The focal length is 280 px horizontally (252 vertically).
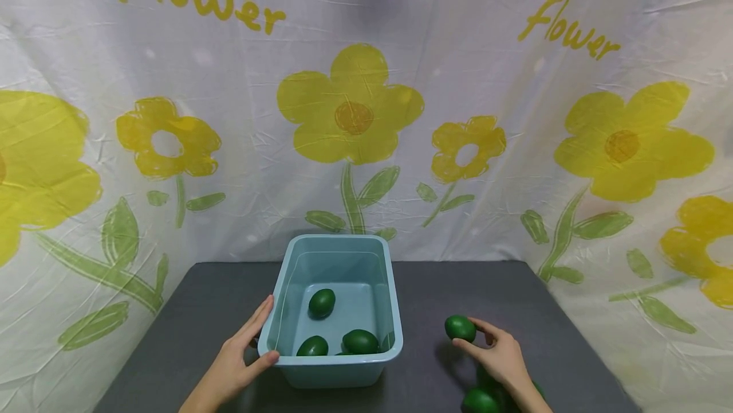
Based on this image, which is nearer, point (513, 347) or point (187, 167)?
point (513, 347)

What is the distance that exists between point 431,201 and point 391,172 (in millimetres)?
140

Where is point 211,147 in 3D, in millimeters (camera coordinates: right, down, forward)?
(-325, -133, 557)

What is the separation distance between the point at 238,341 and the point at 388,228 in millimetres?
443

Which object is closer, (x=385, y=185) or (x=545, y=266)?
(x=385, y=185)

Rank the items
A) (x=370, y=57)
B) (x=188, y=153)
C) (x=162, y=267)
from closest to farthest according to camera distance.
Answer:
1. (x=370, y=57)
2. (x=188, y=153)
3. (x=162, y=267)

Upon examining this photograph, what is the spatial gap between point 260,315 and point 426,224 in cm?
46.8

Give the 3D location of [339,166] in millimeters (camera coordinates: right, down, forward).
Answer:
(-72, -97, 599)

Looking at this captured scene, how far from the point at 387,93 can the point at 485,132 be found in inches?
9.38

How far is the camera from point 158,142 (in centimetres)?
53.0

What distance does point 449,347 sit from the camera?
0.593m

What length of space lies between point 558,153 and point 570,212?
0.526ft

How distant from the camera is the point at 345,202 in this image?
0.682 meters

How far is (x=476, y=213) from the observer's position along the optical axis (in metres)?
0.751

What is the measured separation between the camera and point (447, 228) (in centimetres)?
77.5

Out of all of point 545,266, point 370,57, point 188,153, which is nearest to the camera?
point 370,57

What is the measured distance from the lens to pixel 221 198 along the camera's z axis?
0.644 metres

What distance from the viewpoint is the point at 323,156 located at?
579 millimetres

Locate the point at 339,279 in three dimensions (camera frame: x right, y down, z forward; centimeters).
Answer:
(-8.9, 21.4, 74.0)

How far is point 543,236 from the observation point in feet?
2.523

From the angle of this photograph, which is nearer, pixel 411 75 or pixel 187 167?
pixel 411 75

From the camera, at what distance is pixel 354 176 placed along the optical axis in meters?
0.633

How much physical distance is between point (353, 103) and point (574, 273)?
2.260 ft
